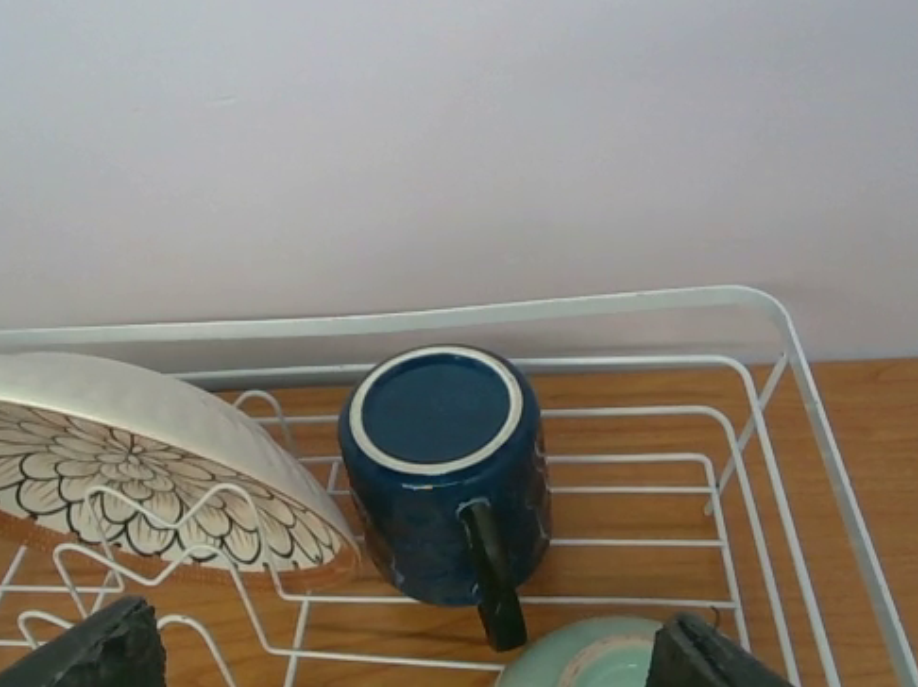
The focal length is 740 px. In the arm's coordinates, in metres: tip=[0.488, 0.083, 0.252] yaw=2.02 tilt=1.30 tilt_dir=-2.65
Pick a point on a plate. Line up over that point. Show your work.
Plate: at (0, 440)
Where the gripper would land: below the image
Error right in the image ≈ -0.201 m
Error up in the image ≈ 0.170 m
Image right, in the arm's axes = (cos(yaw), sin(yaw)) = (cos(2.02), sin(2.02)) = (-0.434, 0.901)
Image up, in the arm's axes = (-sin(yaw), cos(yaw)) = (-0.901, -0.434)
Move = error right * image right + error up * image up = -0.201 * (-0.434, 0.901) + 0.170 * (-0.901, -0.434) = (-0.066, -0.255) m
Target = tip + move = (0.488, 0.083) + (-0.066, -0.255) = (0.422, -0.172) m
Distance to move = sqrt((-0.066)^2 + (-0.255)^2) = 0.263 m
Already lined up (within 0.02 m)? 0.263 >= 0.02, so no
